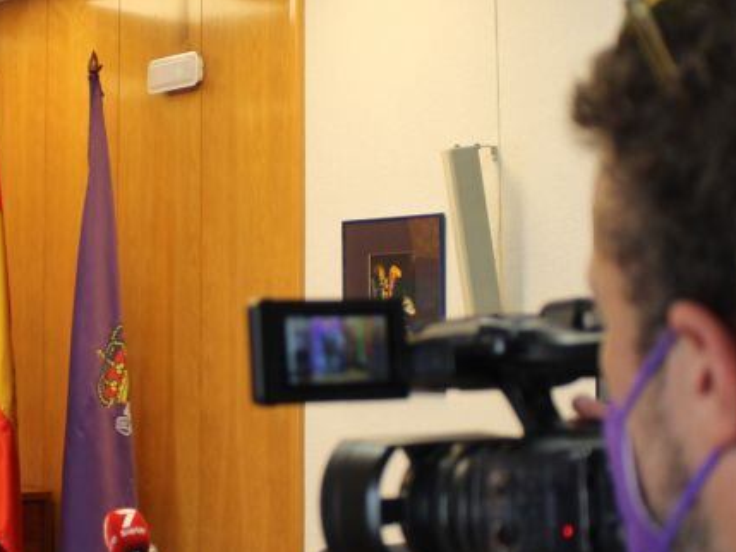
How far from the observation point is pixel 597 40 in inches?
162

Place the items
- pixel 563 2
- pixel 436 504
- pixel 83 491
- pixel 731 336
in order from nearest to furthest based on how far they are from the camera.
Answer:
pixel 731 336 → pixel 436 504 → pixel 563 2 → pixel 83 491

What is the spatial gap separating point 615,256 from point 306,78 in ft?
13.8

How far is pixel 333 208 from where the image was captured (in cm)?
481

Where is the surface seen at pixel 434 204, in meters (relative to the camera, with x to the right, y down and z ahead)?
(0.19, -0.20, 4.50)

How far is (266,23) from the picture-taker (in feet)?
16.6

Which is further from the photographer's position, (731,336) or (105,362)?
(105,362)

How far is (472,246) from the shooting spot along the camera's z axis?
4289mm

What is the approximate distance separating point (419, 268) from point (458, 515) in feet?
11.6

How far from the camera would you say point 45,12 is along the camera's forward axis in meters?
5.99

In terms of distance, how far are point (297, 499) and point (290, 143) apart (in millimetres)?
1121

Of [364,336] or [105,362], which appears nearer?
[364,336]

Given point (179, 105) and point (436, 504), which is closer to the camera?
point (436, 504)

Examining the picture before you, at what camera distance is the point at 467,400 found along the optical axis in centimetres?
429

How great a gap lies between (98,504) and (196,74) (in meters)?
1.48

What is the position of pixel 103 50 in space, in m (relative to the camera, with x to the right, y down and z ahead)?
(-0.97, -0.83, 5.70)

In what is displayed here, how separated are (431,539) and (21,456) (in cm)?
523

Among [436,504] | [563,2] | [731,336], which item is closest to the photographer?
[731,336]

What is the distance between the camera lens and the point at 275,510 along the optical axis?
4924 mm

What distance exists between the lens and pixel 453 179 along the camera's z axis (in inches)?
170

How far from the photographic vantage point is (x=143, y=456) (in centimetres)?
545

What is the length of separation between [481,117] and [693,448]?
368 centimetres

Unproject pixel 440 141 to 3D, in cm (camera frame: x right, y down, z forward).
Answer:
(20, -38, 451)
